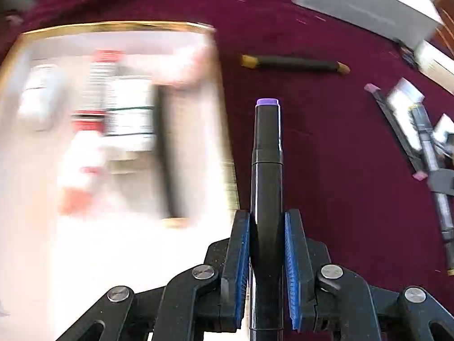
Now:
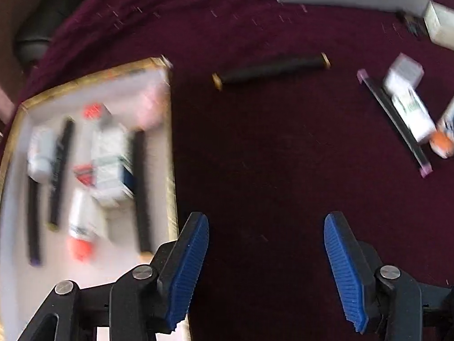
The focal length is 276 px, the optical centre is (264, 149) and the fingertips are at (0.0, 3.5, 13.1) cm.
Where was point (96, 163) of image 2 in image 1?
[110, 112]
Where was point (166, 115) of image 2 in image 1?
[211, 76]
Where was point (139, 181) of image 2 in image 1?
[164, 140]
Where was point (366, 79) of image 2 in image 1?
[375, 92]
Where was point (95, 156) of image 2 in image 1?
[110, 104]
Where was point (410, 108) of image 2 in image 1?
[409, 124]
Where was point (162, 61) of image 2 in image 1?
[199, 25]
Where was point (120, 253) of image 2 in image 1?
[137, 214]
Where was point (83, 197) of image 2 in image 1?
[90, 145]
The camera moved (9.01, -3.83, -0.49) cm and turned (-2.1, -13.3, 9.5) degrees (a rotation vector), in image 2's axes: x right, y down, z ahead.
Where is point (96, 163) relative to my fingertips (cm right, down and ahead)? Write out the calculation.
Match in image 1: (110, 112)
Lens distortion: too large to triangulate
Estimated depth: about 23.3 cm
Right of the camera: about -16.4 cm
Down from the camera: about 1.4 cm
Offset = (right, down, depth) - fingertips = (-16.4, 1.4, 23.3) - (0.0, 3.5, 13.1) = (-16.4, -2.1, 10.2) cm
Between the fingers? no
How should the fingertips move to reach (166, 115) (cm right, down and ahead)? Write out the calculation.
Match in image 1: (211, 76)
Lens distortion: small
Corrected for the turn = (211, 76) rotated by (2.1, 13.3, -9.5) degrees = (263, 71)
Parallax in x = 263 - 166 = 97 px
Pixels from centre = 263 - 264 = -1 px
Depth = (focal length * move right - pixels from centre * move ahead) / parallax = (276 * 9.01 - (-1) * (-0.49)) / 97 = (2486.76 - 0.49) / 97 = 2486.27 / 97 = 25.6 cm
Right of the camera: about -9.6 cm
Down from the camera: about -3.3 cm
Offset = (right, down, depth) - fingertips = (-9.6, -3.3, 25.6) - (0.0, 3.5, 13.1) = (-9.6, -6.8, 12.5) cm
Between the fingers? no
